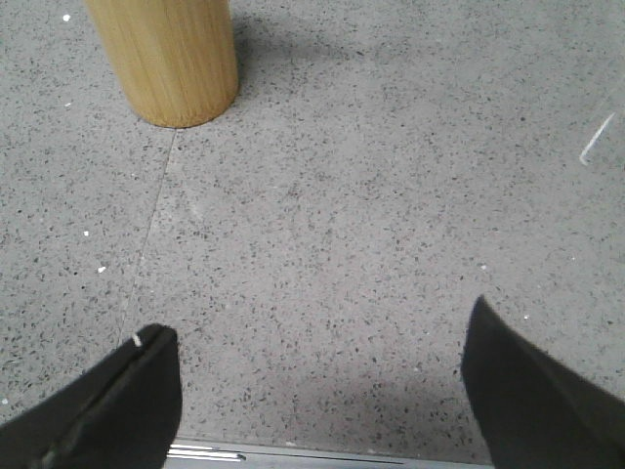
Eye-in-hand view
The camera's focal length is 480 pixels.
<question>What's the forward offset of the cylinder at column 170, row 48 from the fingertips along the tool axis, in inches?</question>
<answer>7.6</answer>
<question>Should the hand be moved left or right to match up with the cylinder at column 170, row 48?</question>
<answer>left</answer>
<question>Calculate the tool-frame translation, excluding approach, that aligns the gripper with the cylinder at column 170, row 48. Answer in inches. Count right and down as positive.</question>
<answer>[-3.3, -2.7]</answer>
